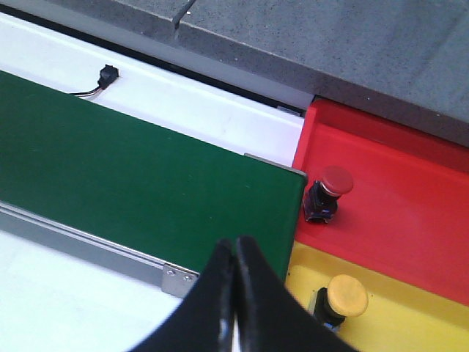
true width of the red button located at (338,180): 3 centimetres
